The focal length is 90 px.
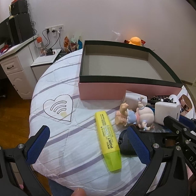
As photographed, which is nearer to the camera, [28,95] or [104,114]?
[104,114]

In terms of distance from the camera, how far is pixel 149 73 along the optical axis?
28.3cm

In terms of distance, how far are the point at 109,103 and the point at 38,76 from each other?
1.11 m

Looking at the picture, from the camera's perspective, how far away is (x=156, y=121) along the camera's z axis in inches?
5.95

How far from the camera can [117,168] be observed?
0.336 ft

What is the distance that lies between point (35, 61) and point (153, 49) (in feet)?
5.50

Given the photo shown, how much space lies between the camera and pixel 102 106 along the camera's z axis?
0.606 feet

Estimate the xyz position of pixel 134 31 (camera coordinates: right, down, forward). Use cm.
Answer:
(52.4, -88.4, 94.8)

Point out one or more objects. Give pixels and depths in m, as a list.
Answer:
- pink box [120, 90]: 0.180 m
- heart drawing [58, 108]: 0.173 m
- yellow highlighter [108, 140]: 0.130 m
- baby doll [136, 116]: 0.152 m
- dark mouse [125, 144]: 0.129 m

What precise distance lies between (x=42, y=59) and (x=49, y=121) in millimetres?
1036

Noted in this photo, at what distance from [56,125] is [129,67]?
0.895 feet

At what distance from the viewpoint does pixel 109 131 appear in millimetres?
140

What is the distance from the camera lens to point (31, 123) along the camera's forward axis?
149 mm

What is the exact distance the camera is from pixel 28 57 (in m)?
0.75

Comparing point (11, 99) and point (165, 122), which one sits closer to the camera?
point (165, 122)

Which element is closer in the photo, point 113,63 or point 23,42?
point 113,63

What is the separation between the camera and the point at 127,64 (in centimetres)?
30.5

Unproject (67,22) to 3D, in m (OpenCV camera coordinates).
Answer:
(-0.334, -0.940, 0.811)
